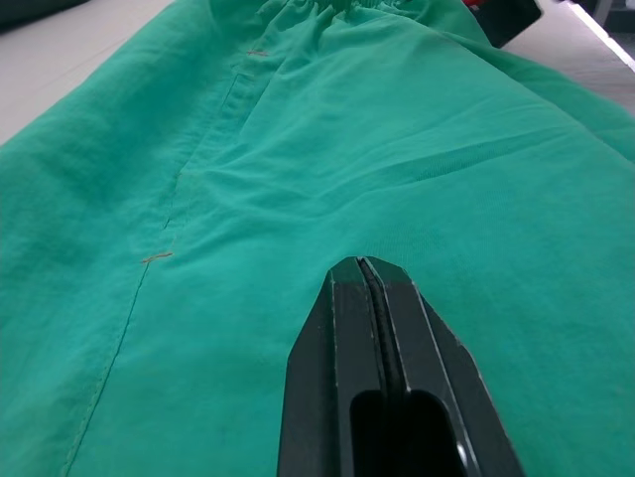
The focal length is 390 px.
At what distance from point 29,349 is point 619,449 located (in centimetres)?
13.4

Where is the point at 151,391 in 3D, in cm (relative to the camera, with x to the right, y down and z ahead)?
(-3.9, 3.6, 9.1)

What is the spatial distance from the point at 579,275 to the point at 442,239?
3.2 cm

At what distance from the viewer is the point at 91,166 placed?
0.14m

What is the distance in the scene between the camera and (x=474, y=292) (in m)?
0.09

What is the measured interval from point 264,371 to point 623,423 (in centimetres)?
7.1

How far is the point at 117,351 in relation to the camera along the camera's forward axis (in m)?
0.10

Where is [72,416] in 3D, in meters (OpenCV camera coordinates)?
(-0.057, 0.042, 0.089)

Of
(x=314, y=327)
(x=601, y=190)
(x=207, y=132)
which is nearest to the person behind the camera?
(x=314, y=327)

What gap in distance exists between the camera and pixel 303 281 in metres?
0.11

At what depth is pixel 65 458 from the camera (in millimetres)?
84

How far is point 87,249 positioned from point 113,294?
2.3 centimetres

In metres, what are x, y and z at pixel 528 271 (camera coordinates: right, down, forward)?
(0.050, 0.008, 0.092)

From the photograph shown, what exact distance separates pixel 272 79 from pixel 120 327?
0.16 m

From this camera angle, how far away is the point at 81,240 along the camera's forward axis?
4.95 inches

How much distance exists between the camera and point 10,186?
117 millimetres

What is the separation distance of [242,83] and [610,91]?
0.598 ft

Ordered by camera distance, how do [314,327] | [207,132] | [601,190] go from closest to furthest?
[314,327]
[601,190]
[207,132]

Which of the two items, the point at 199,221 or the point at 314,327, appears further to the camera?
the point at 199,221

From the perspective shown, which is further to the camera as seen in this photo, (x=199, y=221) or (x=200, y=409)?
(x=199, y=221)

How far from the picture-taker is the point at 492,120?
0.13m

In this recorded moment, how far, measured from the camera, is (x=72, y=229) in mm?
126

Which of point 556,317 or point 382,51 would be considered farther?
point 382,51
